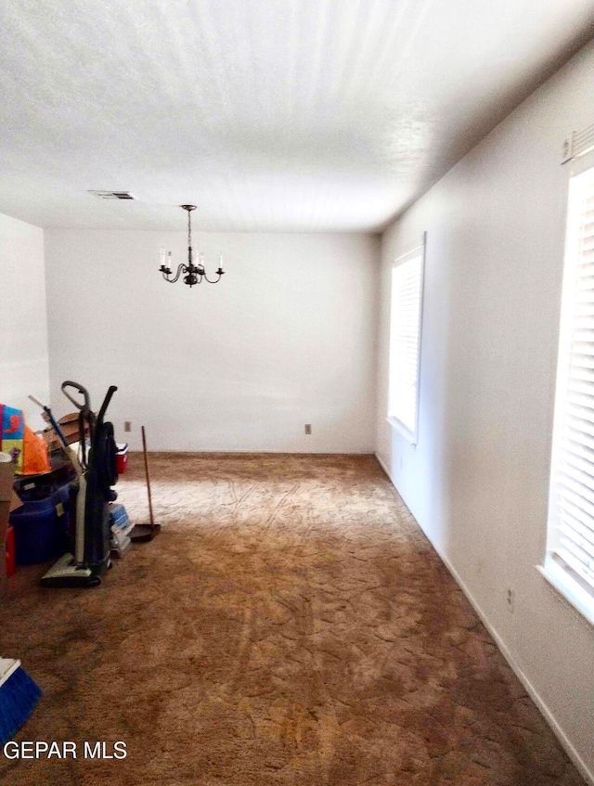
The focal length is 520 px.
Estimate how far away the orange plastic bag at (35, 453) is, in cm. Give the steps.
Edge pixels: (27, 425), (23, 475)
Real size ≈ 34.2 cm
Size in pixels = √((27 - 23)² + (475 - 425)²) = 50 px
Distance = focal length × real size / size in pixels = 520 × 34.2 / 50 = 355.7 cm
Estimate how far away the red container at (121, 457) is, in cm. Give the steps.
Edge pixels: (122, 444), (120, 475)
Real size ≈ 23.6 cm
Size in pixels = √((122 - 120)² + (475 - 444)²) = 31 px
Distance = focal length × real size / size in pixels = 520 × 23.6 / 31 = 395.9 cm
